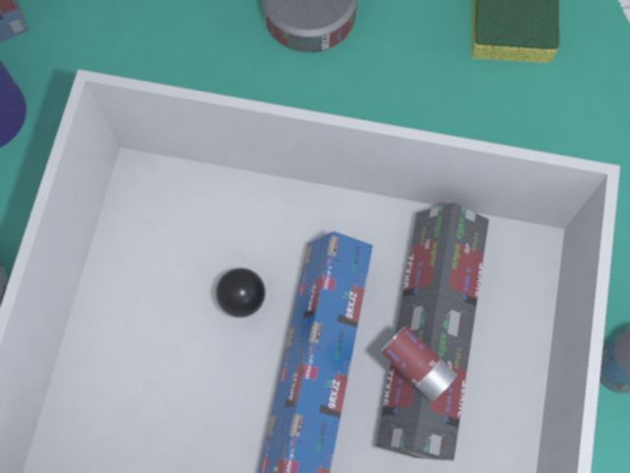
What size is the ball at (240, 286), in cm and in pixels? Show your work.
Actual size ≈ 3.8 cm
Edge pixels: (240, 268), (240, 317)
Apparent size = 317 - 268 = 49 px
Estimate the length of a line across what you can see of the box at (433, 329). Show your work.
Actual size ≈ 19.4 cm
Edge pixels: (414, 457), (452, 202)
Apparent size = √((452 - 414)² + (457 - 202)²) = 258 px
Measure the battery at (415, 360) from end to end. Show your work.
Actual size ≈ 5.1 cm
Edge pixels: (392, 338), (445, 389)
Apparent size = √((445 - 392)² + (389 - 338)²) = 74 px
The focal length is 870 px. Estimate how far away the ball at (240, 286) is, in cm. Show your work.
Depth = focal length · actual size / apparent size = 870 · 3.8 / 49 = 67.5 cm
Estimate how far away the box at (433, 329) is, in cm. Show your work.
Depth = focal length · actual size / apparent size = 870 · 19.4 / 258 = 65.4 cm
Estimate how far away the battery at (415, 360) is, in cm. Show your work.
Depth = focal length · actual size / apparent size = 870 · 5.1 / 74 = 60.0 cm
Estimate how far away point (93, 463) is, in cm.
67.0
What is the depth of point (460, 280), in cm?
66.6
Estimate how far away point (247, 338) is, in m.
0.701
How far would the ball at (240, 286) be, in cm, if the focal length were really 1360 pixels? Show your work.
Depth = focal length · actual size / apparent size = 1360 · 3.8 / 49 = 105.5 cm
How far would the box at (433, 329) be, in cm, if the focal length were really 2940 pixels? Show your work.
Depth = focal length · actual size / apparent size = 2940 · 19.4 / 258 = 221.1 cm
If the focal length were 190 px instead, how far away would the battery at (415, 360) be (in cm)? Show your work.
Depth = focal length · actual size / apparent size = 190 · 5.1 / 74 = 13.1 cm
